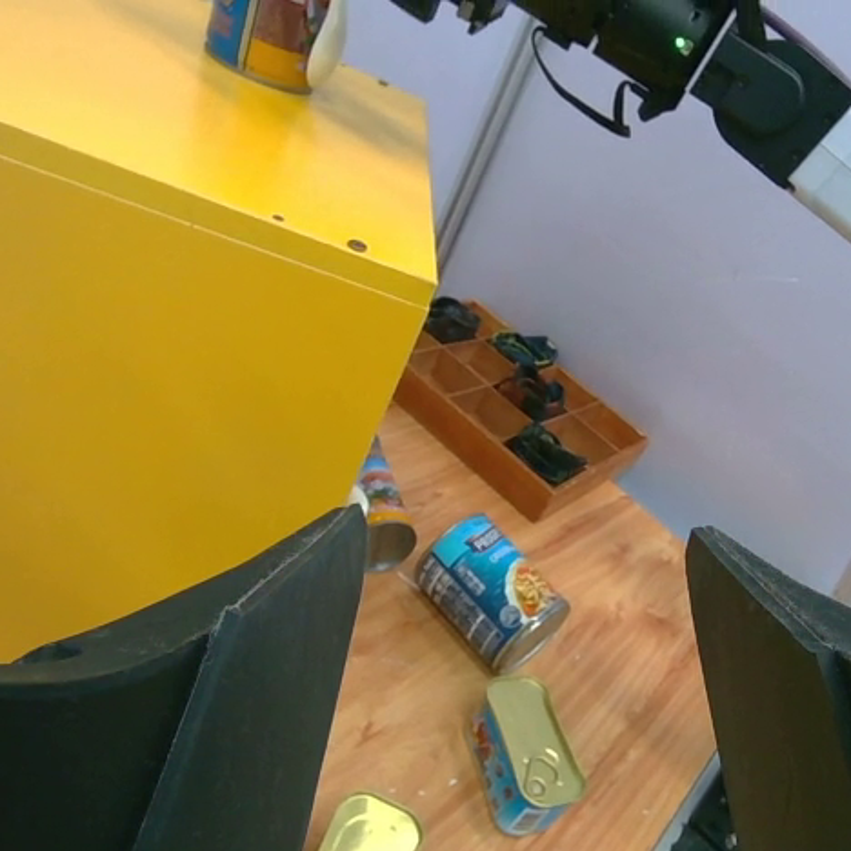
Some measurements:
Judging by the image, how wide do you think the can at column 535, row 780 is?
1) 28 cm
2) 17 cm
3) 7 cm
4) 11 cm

3)

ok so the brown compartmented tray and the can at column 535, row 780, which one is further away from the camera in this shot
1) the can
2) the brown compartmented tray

2)

